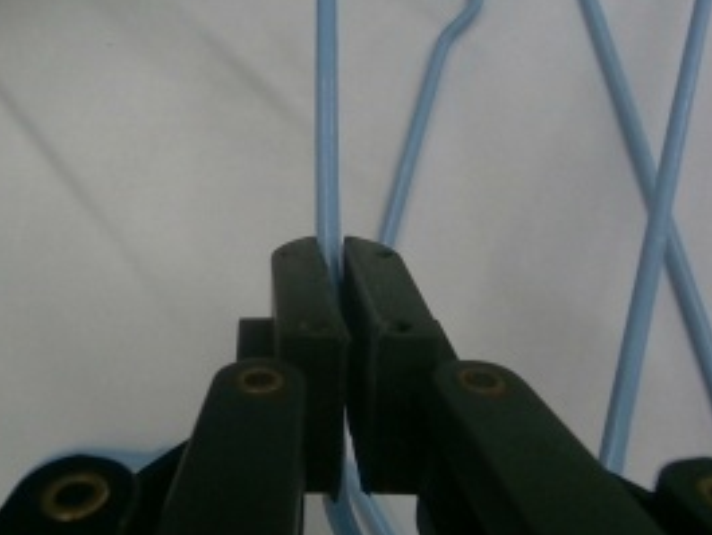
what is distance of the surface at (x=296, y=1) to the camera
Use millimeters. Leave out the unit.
204
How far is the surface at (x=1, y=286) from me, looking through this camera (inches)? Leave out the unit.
6.8
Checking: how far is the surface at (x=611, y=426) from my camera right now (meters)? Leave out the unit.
0.163
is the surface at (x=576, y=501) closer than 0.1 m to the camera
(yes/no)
Yes.
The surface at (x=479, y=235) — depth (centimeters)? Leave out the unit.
17.9
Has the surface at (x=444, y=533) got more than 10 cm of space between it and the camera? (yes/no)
No.
